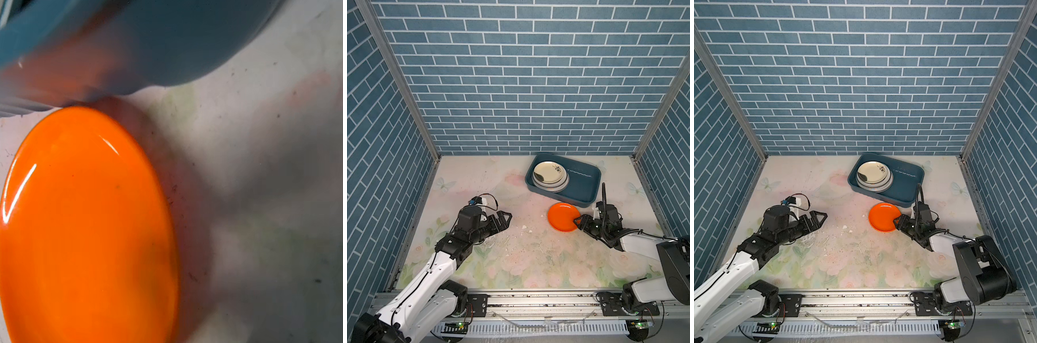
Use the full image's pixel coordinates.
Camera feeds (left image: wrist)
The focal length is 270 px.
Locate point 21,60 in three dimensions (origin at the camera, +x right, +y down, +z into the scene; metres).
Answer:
(-0.034, -0.023, 0.061)

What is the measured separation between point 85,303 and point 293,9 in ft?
0.487

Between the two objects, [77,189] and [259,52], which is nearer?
[259,52]

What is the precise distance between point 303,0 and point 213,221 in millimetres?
75

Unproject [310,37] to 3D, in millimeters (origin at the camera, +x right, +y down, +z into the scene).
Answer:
(44, -39, 97)

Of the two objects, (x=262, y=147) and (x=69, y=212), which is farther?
(x=69, y=212)

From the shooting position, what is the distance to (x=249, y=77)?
0.106 metres

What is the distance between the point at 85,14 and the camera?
0.167ft

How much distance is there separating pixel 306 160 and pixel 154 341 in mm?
87

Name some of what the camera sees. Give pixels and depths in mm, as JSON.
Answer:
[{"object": "plain glossy orange round plate", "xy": [88, 248], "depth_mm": 134}]

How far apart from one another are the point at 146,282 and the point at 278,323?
0.172 ft

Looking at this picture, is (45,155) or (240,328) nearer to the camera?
(240,328)

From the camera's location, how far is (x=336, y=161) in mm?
88

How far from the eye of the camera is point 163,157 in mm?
123

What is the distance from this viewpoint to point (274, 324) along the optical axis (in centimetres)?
9.1

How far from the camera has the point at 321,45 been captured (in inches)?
3.73

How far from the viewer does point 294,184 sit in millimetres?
94

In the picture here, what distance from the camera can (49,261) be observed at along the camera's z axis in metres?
0.152
